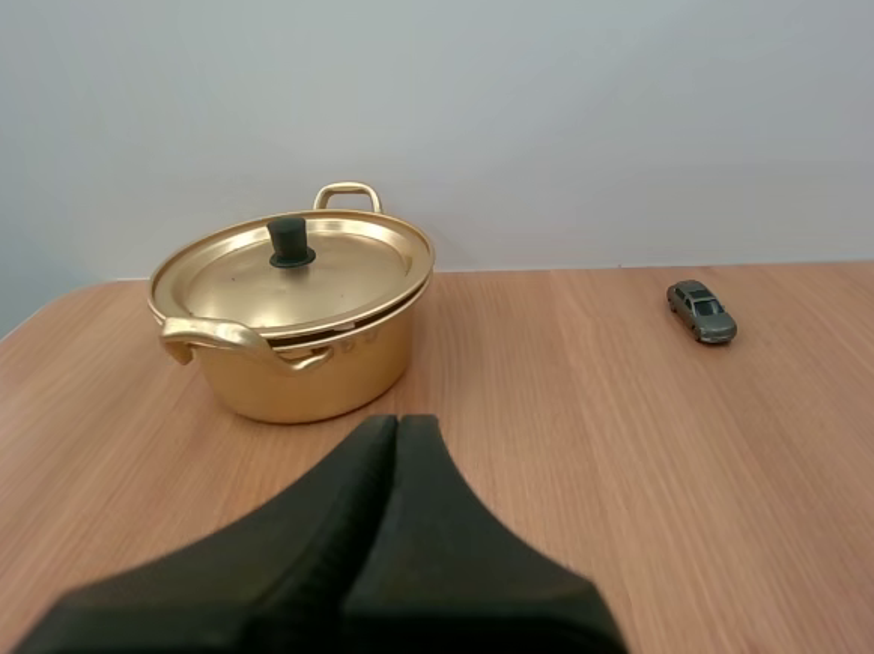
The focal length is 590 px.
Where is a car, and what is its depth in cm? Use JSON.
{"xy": [692, 301], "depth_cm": 41.0}
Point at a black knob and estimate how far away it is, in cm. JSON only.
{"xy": [289, 232], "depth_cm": 34.2}
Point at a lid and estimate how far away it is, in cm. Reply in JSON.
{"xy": [322, 269], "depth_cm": 34.7}
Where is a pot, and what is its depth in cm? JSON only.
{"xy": [292, 307], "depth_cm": 31.3}
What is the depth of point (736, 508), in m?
0.28
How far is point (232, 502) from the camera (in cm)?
29.3
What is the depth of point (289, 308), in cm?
31.2
